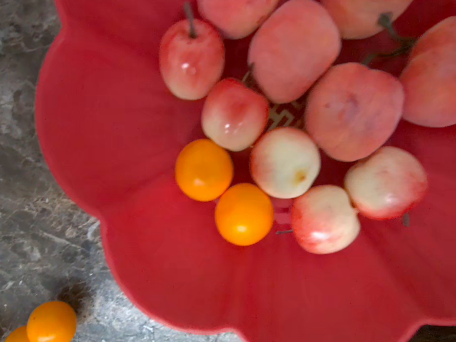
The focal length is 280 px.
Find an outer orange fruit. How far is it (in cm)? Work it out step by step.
Position in the image: (53, 320)
Endpoints: (26, 326), (76, 326)
Size in the image = 76 - 26 = 50 px
Real size ≈ 3.4 cm
Depth = focal length * real size / size in the image = 280 * 3.4 / 50 = 19.0 cm
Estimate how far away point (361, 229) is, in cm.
16.1
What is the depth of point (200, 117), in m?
0.18
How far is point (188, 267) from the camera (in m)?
0.16
